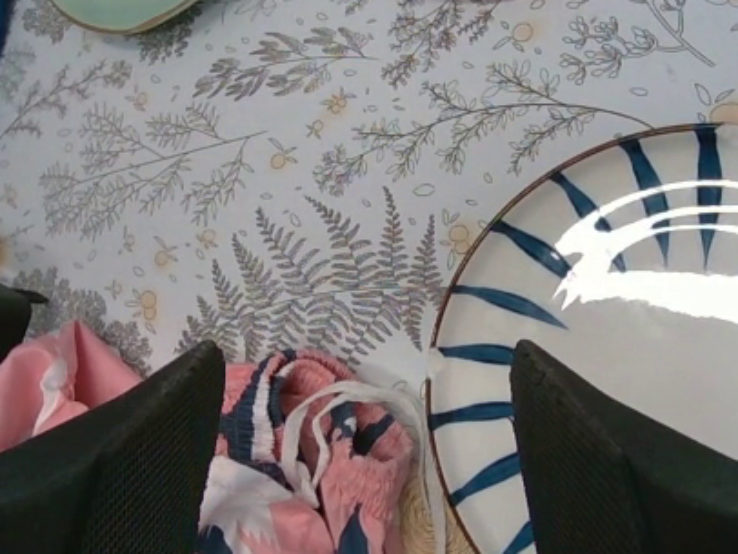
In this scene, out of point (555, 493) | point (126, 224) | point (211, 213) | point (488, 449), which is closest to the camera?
point (555, 493)

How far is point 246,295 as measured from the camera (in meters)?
0.365

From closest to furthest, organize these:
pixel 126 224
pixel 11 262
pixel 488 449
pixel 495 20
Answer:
pixel 488 449, pixel 495 20, pixel 126 224, pixel 11 262

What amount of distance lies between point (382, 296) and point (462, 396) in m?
0.062

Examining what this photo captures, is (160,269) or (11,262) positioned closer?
(160,269)

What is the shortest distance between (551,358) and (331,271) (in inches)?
8.67

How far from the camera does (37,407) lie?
35.4 centimetres

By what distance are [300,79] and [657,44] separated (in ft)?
0.559

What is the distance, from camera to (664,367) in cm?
26.8

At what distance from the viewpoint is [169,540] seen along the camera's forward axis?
0.110 m

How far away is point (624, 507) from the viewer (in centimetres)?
8.0

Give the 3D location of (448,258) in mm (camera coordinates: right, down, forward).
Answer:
(35, -8, 318)

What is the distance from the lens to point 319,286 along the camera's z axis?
346 mm

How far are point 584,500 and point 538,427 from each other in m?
0.026

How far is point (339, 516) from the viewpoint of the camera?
0.984ft

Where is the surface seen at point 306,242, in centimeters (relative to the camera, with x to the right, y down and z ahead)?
(-3.1, -1.7, 35.2)

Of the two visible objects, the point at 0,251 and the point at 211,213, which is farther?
the point at 0,251

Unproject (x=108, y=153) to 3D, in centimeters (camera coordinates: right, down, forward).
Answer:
(-15.4, -7.3, 41.9)

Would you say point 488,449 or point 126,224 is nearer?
point 488,449

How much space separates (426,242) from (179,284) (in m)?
0.143

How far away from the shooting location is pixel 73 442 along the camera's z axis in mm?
91

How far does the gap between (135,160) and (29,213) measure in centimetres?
9.0

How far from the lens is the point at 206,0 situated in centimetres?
39.7
